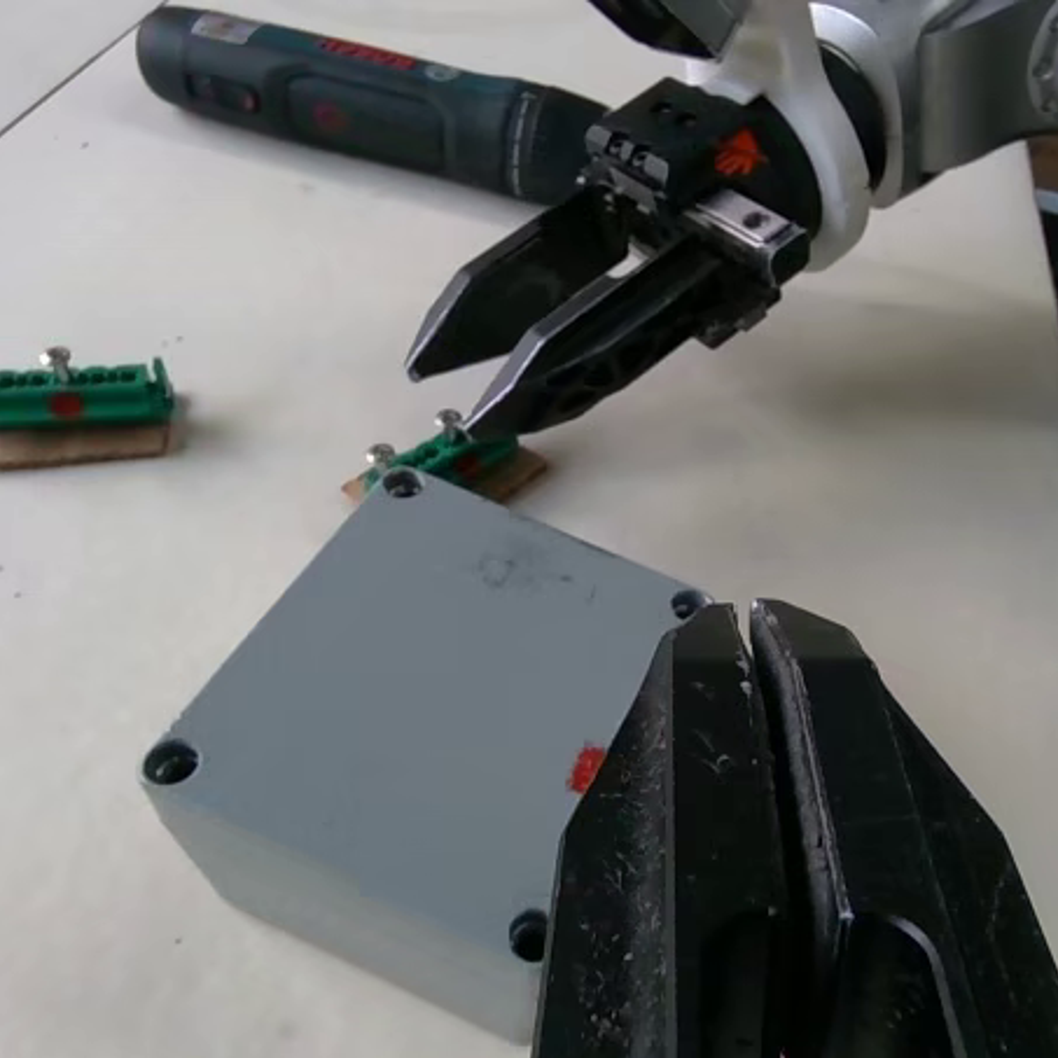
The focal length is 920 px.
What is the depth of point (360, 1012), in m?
0.175
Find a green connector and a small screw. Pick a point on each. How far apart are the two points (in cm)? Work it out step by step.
Green connector: pixel (101, 395), depth: about 23.5 cm
Small screw: pixel (54, 360), depth: about 22.7 cm
Difference across the image: about 1.0 cm
Depth difference = 23.5 - 22.7 = 0.8 cm
Distance = sqrt(difference across the image^2 + depth difference^2) = sqrt(1.0^2 + 0.8^2) = 1.3 cm
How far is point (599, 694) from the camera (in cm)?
15.9
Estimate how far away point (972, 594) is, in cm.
26.8
